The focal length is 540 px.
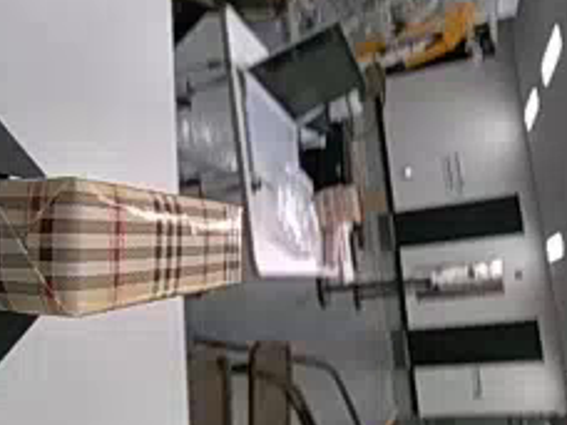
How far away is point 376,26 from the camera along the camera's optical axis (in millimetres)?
5613

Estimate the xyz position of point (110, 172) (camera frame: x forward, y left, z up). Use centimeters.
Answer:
(48.0, 15.5, 3.5)

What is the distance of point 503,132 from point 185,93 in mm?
8664

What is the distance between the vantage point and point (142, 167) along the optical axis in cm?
53.3

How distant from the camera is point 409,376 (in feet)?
31.313

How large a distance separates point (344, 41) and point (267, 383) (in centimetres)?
108.6

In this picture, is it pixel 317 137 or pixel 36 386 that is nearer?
pixel 36 386

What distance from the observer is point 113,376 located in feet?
1.429

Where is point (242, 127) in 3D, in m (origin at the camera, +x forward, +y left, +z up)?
(1.155, 0.088, 0.178)

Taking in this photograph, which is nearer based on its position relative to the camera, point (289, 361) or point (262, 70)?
point (262, 70)

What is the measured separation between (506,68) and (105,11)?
31.282ft

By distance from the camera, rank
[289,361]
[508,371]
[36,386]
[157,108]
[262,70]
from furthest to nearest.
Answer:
[508,371]
[289,361]
[262,70]
[157,108]
[36,386]

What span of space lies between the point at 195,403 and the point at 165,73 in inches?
39.89

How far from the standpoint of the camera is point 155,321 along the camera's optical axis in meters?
0.510

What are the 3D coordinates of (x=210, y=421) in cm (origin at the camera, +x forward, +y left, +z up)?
(143.9, 20.1, -57.1)

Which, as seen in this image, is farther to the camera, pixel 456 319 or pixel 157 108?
pixel 456 319

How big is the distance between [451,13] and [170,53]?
6.033 metres

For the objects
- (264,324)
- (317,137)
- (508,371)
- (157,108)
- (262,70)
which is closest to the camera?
(157,108)

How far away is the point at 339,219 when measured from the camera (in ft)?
5.393

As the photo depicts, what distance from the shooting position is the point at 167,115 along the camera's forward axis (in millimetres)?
600

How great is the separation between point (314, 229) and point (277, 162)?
295 mm

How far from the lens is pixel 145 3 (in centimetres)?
59.2

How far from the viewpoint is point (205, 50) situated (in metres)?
2.864
